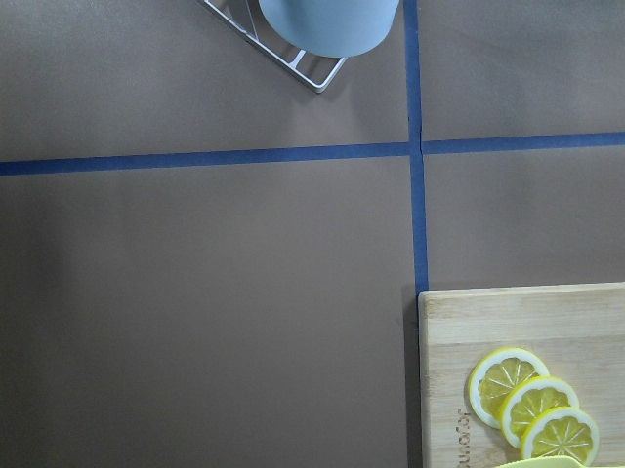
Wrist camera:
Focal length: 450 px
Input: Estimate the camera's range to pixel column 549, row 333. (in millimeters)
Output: 324 mm
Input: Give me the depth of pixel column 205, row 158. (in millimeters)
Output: 331 mm
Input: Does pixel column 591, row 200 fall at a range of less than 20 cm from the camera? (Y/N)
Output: N
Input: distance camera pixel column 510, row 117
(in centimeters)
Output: 33.3 cm
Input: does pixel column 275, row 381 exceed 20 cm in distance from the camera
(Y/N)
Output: Y
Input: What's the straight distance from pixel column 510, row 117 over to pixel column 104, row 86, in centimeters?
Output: 29.6 cm
